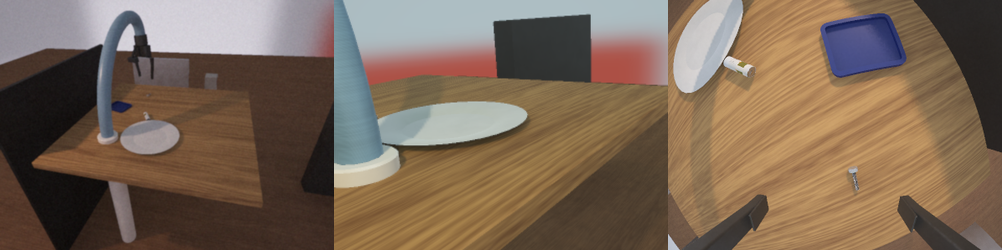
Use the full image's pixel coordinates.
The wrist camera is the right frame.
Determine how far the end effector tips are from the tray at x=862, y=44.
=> 8.9 in
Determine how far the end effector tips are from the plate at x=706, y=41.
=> 16.4 in
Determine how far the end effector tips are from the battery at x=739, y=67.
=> 10.1 in
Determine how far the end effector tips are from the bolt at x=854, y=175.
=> 5.0 in
